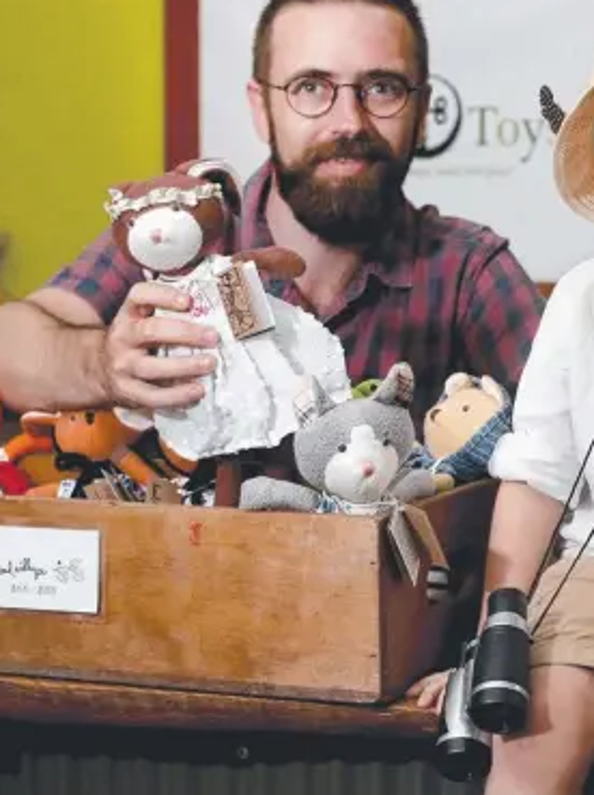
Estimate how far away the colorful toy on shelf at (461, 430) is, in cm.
188.1
